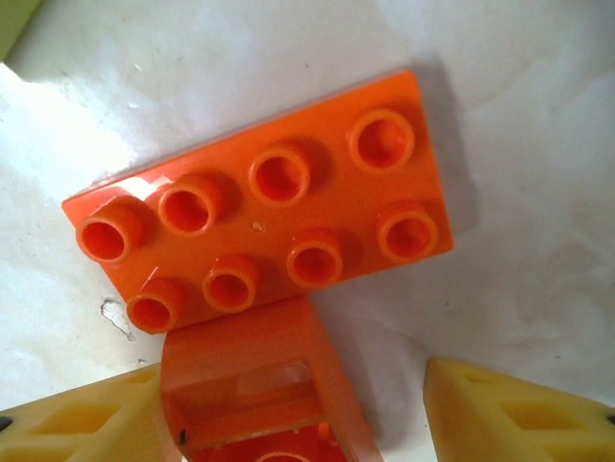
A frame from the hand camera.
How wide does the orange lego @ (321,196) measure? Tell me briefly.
roughly 3.1 cm
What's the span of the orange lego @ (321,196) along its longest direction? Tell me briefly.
Best guess, 6.2 cm.
